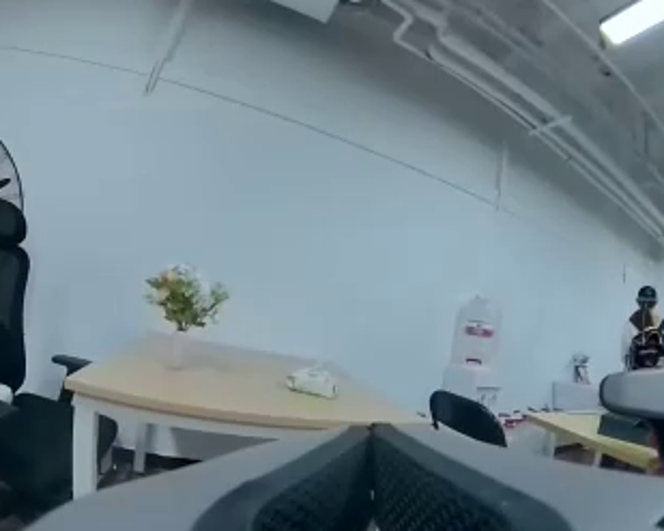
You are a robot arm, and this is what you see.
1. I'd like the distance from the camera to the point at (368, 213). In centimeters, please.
197.7
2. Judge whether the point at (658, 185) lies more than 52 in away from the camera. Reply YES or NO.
YES
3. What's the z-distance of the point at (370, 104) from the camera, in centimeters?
206.2
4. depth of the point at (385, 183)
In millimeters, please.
2034
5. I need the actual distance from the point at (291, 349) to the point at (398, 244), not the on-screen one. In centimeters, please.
92.7
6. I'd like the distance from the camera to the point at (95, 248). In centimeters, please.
147.9
